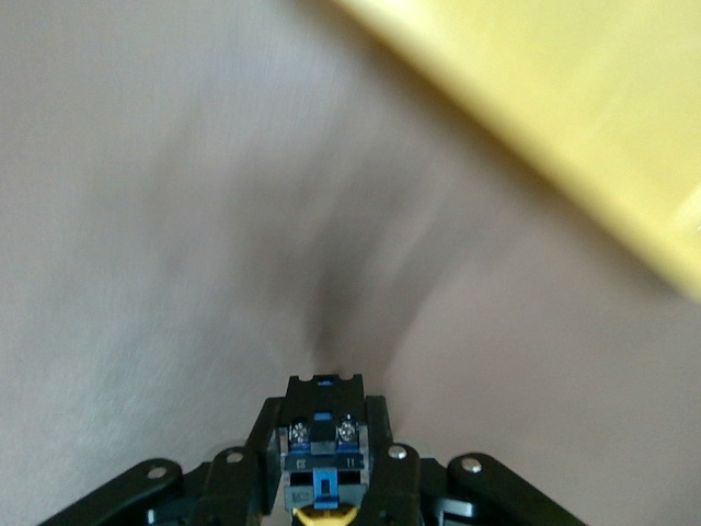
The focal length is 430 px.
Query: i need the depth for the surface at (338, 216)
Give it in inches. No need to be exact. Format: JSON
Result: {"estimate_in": 7}
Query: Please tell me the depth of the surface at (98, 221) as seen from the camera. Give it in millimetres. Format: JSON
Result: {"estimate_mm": 168}
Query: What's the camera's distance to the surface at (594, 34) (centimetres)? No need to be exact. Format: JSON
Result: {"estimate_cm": 17}
